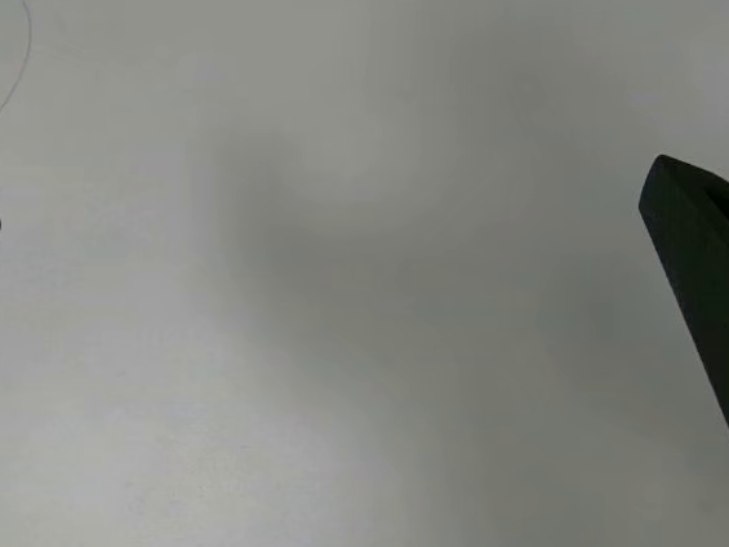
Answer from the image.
**How far from the surface at [554, 417] is the surface at [62, 530]?
(A) 15 centimetres (B) 9 centimetres (C) 24 centimetres (D) 38 centimetres**
A

**How far away does the surface at [554, 417] sit from the point where this was shot?
(A) 26 centimetres (B) 52 centimetres**
A

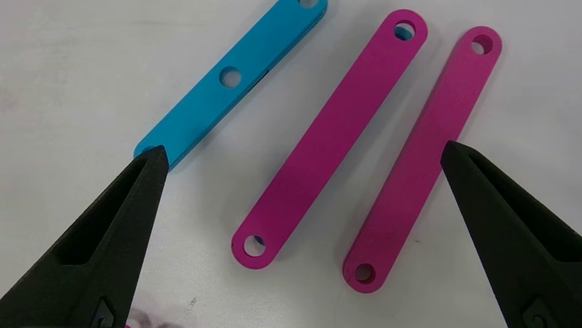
**How far from the surface at [575, 318] is the surface at [204, 325]?
(A) 14 centimetres (B) 28 centimetres (C) 119 centimetres (D) 58 centimetres**
A

**How far away does the surface at [46, 217] sit from the point where this was shot?
(A) 108 centimetres (B) 17 centimetres (C) 58 centimetres (D) 31 centimetres**
B

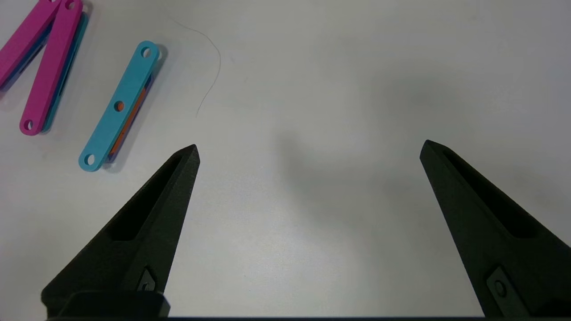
**How far from the surface at [201, 109] is the surface at [492, 55]?
(A) 23 centimetres (B) 35 centimetres**
A

**How far away does the surface at [201, 109] sit from the point where this was shot?
(A) 24 centimetres (B) 8 centimetres (C) 14 centimetres (D) 41 centimetres**
A

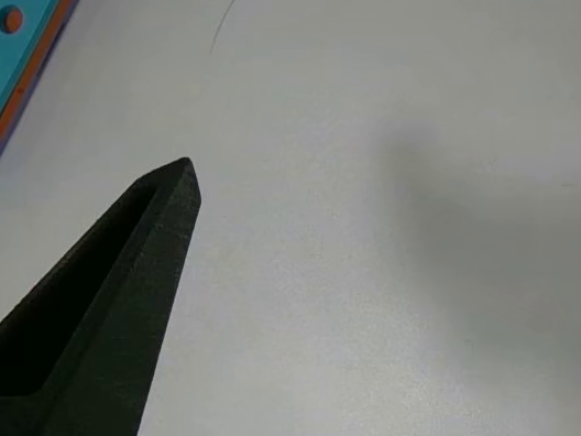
**How far from the surface at [220, 388] is the surface at [303, 318]?**
3 centimetres

**How far away does the surface at [81, 410] sit from the point where this was shot?
(A) 5 centimetres (B) 8 centimetres**
B

